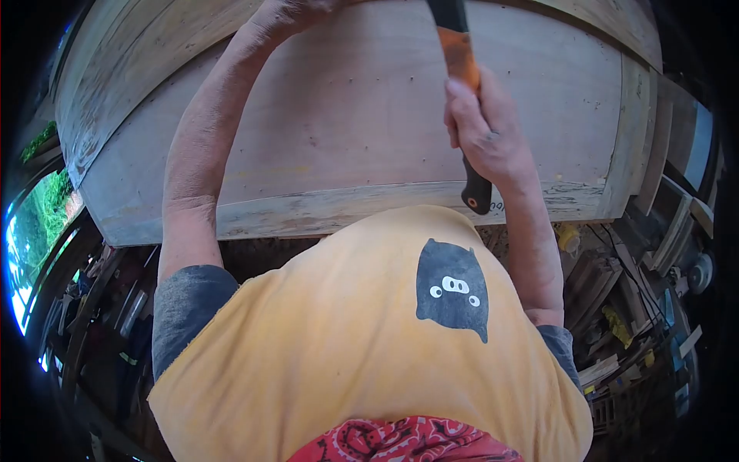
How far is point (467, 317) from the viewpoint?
0.176 metres

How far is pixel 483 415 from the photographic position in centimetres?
11.4

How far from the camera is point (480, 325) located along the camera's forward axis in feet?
0.558

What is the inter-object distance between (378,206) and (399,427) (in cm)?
34.0

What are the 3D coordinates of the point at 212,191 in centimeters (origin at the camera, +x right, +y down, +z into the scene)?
(-19.4, -5.0, 24.2)

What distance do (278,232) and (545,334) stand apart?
0.484 metres

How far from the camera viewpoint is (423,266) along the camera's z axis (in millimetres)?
220

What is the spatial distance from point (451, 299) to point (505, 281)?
0.075 m

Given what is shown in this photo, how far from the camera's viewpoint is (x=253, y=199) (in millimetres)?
409

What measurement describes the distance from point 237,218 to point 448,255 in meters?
0.417

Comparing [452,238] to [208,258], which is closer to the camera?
[208,258]

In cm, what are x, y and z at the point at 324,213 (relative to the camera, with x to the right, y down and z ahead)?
(-8.3, -3.3, 41.9)

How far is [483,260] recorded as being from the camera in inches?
9.52

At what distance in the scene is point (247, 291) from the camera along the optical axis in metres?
0.175

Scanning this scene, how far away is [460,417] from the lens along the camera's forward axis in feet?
0.374

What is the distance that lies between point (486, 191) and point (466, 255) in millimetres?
84

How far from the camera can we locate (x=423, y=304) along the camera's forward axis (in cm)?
18.7

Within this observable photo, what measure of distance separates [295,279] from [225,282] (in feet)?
0.242

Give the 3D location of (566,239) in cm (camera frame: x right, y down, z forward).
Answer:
(116.8, 4.5, 105.9)
